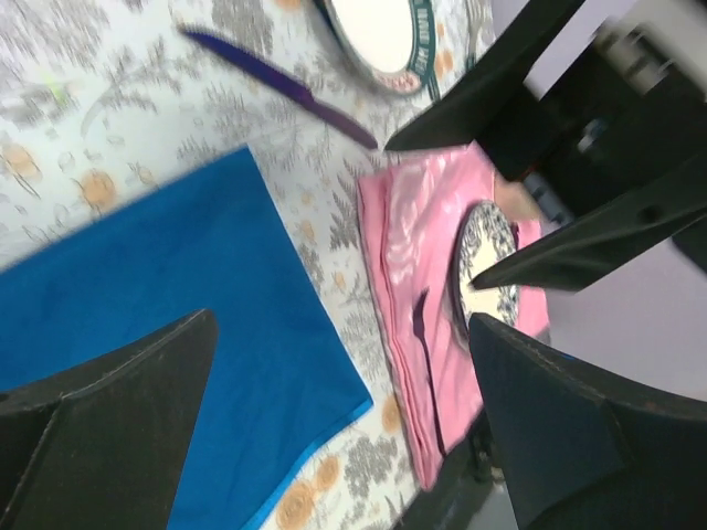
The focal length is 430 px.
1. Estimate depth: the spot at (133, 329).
The depth is 25.2 cm.
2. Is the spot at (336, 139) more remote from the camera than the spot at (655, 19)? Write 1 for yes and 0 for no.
1
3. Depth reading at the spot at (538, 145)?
25.0 cm, roughly.
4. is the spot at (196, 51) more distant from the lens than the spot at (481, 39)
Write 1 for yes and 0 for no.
0
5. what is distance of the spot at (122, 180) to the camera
It's 25.2 cm away.
